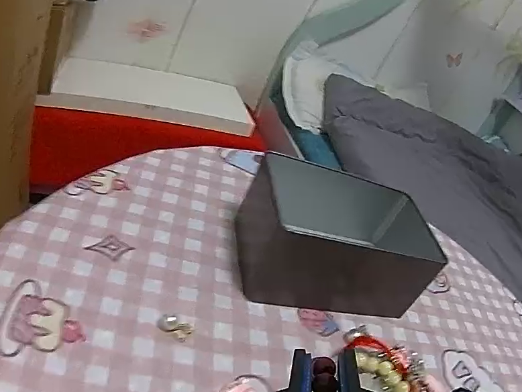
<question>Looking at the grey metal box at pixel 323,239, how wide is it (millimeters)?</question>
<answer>about 160 mm</answer>
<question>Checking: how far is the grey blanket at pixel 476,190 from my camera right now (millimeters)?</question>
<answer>about 1325 mm</answer>
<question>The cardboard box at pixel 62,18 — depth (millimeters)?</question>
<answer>about 745 mm</answer>
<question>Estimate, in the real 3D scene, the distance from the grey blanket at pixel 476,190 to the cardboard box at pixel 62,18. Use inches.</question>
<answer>about 52.9 in</answer>
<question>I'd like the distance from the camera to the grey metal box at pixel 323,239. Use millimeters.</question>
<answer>about 258 mm</answer>
